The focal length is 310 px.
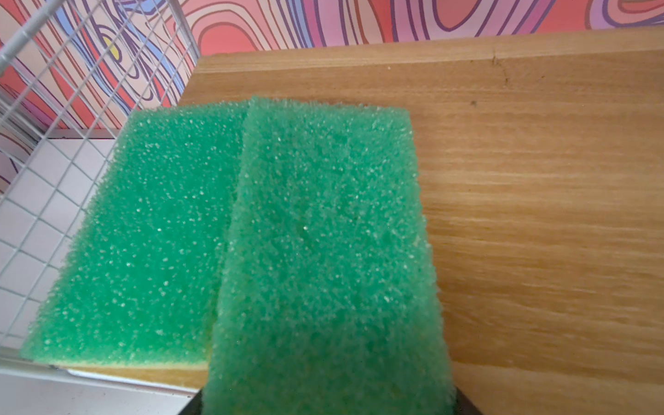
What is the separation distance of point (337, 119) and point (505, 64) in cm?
10.8

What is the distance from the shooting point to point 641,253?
0.384 feet

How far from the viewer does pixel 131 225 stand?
12.0 centimetres

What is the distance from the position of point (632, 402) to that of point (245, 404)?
4.56 inches

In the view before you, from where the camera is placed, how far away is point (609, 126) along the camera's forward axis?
5.84 inches

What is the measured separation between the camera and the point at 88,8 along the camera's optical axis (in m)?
0.412

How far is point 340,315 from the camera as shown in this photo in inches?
3.63

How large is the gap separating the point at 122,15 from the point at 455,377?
0.537m

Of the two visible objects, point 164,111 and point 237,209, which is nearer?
point 237,209

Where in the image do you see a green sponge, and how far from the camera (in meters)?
(329, 261), 0.102 meters

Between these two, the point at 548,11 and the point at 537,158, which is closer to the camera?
the point at 537,158

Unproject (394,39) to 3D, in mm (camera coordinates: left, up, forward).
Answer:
(-79, 202, 413)

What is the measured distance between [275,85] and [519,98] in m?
0.135

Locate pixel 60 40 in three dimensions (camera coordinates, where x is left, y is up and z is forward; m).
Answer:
(0.398, 0.229, 0.452)

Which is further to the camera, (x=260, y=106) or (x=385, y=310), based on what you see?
(x=260, y=106)

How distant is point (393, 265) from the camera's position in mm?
101

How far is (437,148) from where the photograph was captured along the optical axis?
0.498ft

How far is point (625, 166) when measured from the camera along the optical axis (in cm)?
13.6
